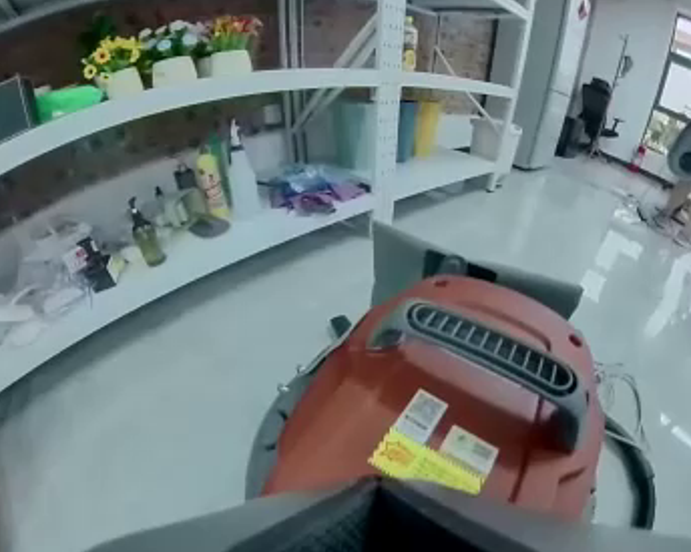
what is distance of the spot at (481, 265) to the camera From the viewpoint of this photo, the spot at (481, 265) is 313mm away.
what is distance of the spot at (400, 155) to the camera From the viewpoint of this photo, the spot at (400, 155) is 1432mm away.
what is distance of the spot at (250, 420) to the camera From the viewpoint of this photo, the spot at (250, 420) is 596mm away.
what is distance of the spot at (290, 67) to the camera From the viewpoint of this photo, the spot at (290, 67) is 1247mm away.
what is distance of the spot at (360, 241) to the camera From the viewpoint of this photo, the spot at (360, 241) is 1209mm away.
